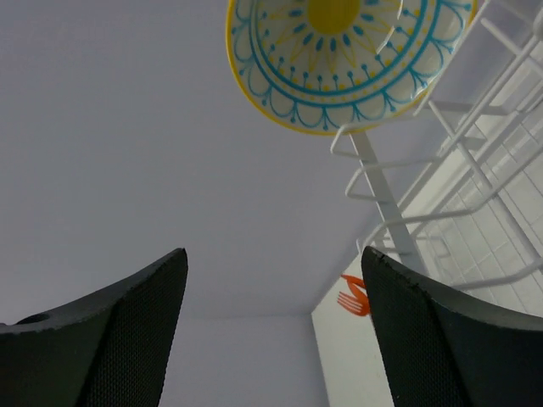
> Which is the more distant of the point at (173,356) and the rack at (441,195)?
the point at (173,356)
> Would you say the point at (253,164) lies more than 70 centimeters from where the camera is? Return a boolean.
false
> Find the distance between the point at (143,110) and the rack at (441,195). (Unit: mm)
432 millimeters
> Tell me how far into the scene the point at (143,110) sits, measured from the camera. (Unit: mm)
425 millimeters
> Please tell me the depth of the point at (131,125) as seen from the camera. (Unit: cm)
44.0 centimeters
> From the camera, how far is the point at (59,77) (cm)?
37.9 centimeters
